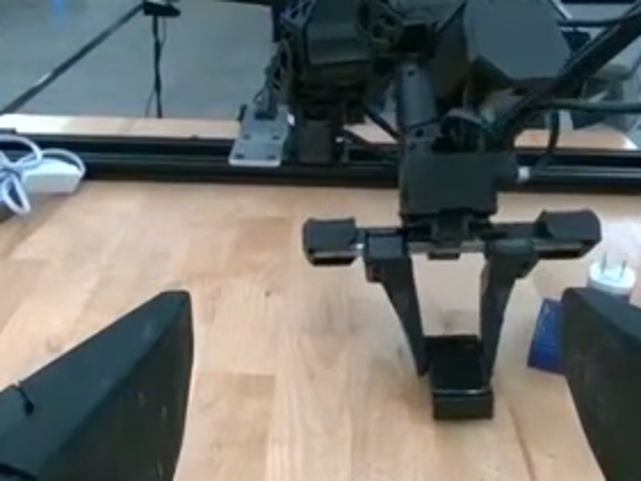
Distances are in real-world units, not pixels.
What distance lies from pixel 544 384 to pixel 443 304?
0.098 metres

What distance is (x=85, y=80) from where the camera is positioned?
3421mm

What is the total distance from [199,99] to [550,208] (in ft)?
8.614

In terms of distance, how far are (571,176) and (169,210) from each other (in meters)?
0.377

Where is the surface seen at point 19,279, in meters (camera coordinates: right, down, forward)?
(-0.227, 0.029, 0.554)

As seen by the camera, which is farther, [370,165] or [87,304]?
[370,165]

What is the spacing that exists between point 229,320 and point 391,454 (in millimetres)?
159

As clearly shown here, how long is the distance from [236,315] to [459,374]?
0.537 feet

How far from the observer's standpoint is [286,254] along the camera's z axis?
23.51 inches

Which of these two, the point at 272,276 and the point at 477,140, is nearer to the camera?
the point at 477,140

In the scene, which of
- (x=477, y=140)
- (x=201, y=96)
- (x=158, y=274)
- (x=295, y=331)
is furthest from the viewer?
(x=201, y=96)

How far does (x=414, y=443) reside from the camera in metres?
0.418

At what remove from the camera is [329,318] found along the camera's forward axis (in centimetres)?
52.2

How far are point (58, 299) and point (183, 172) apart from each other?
216mm

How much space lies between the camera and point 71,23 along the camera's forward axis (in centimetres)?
440.2

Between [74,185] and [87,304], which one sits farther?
[74,185]

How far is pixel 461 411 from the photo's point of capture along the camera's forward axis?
1.417 ft

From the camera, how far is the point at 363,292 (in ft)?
1.802

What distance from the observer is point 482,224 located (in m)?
0.455

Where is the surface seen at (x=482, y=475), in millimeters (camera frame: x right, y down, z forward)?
(85, 123, 399)

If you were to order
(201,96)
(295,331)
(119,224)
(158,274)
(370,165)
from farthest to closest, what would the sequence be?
(201,96) → (370,165) → (119,224) → (158,274) → (295,331)

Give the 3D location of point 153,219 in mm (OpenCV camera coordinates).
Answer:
(-146, -19, 645)

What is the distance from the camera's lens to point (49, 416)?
0.069 m
